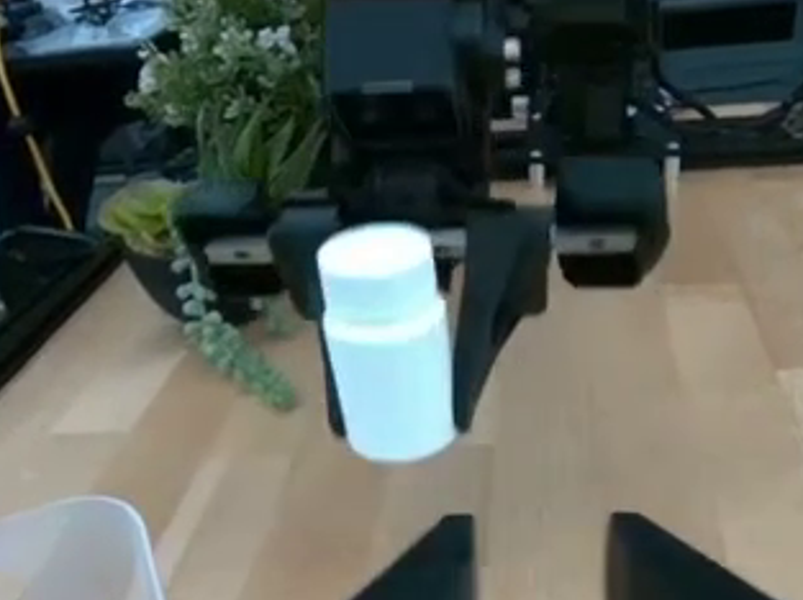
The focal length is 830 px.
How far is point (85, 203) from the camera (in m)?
2.100
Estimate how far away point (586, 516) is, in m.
0.347
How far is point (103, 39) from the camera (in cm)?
178.7
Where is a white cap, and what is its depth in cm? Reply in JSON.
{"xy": [378, 270], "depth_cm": 25.0}
